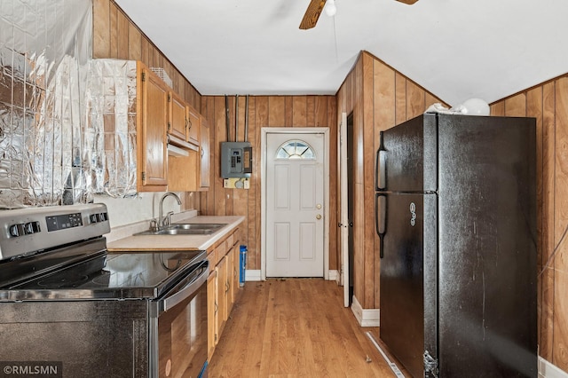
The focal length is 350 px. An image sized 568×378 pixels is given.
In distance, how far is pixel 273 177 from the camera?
191 inches

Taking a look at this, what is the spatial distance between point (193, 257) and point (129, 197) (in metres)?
0.70

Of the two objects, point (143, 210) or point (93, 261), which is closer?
point (93, 261)

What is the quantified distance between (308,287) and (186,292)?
3.21 m

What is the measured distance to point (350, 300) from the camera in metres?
3.78

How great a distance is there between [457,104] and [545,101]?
35.8 inches

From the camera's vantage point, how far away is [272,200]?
4859 millimetres

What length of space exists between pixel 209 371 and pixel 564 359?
2263 mm

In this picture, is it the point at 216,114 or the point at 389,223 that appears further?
the point at 216,114

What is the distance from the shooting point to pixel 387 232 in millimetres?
2637

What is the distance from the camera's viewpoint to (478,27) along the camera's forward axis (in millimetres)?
2230

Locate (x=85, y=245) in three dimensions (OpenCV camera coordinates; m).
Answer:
(-0.91, 0.26, 1.60)

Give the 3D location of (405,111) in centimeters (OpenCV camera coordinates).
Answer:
(112, -72, 321)

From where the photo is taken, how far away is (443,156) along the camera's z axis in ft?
6.80

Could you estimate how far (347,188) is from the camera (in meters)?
3.66

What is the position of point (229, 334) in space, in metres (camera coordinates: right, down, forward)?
(-0.48, 1.28, 3.04)

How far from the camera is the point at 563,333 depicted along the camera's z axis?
2125 millimetres

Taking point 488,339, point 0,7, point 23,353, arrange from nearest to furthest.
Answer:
point 23,353, point 0,7, point 488,339

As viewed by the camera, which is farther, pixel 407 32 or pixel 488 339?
pixel 407 32

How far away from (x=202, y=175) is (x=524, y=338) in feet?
9.44

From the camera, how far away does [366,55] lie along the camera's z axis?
3199mm

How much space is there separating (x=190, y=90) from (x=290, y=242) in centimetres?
241

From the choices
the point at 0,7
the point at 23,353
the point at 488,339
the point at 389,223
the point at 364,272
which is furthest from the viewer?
the point at 364,272
